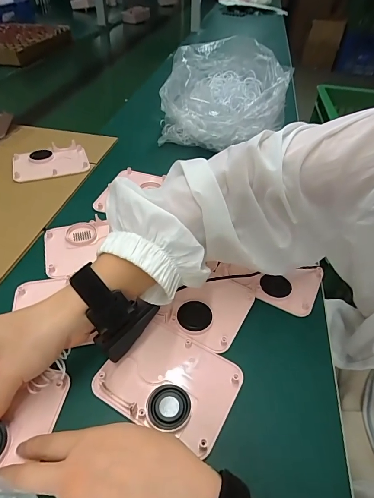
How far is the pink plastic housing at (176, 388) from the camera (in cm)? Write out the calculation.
Edge pixels: (104, 363), (218, 435)
Physical size ≈ 13.3 cm
Size in pixels = √((218 - 104)² + (435 - 363)²) = 135 px
Focal length ≈ 320 px
Distance = focal length × physical size / size in pixels = 320 × 13.3 / 135 = 31.5 cm
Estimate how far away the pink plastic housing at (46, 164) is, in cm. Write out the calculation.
Edge pixels: (12, 167), (86, 155)
Physical size ≈ 13.5 cm
Size in pixels = √((86 - 12)² + (167 - 155)²) = 75 px
Distance = focal length × physical size / size in pixels = 320 × 13.5 / 75 = 57.6 cm
